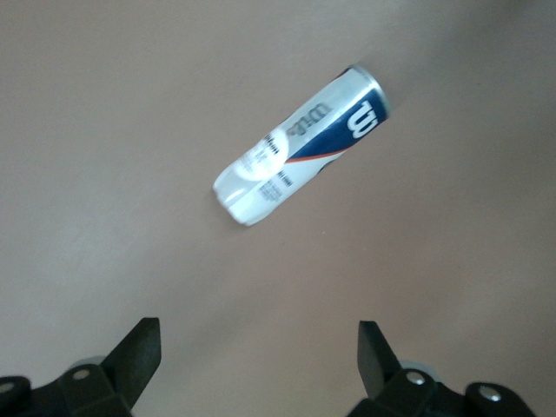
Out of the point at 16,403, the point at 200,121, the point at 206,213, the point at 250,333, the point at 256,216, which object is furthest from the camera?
the point at 250,333

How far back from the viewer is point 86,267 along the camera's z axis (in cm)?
45.7

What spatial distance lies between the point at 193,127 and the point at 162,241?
0.159 metres

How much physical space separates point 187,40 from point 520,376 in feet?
2.290

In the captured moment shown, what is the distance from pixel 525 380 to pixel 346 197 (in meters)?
0.432

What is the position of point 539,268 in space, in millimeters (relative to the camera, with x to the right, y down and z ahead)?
(385, 84, 495)

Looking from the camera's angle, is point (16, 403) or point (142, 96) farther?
point (142, 96)

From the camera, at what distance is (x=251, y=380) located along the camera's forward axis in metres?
0.513

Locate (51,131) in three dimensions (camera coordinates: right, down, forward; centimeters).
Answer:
(-28.4, -10.0, 41.4)

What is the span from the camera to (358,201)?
0.457 m

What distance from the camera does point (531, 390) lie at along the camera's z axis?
0.544 metres

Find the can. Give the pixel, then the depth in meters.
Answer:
(299,145), 0.362 meters

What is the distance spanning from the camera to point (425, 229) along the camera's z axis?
47.1cm

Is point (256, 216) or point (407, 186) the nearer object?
point (256, 216)

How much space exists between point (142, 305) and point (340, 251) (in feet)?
0.950

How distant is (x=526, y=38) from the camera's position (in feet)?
1.379

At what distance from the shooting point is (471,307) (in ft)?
1.654

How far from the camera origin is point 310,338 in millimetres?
501
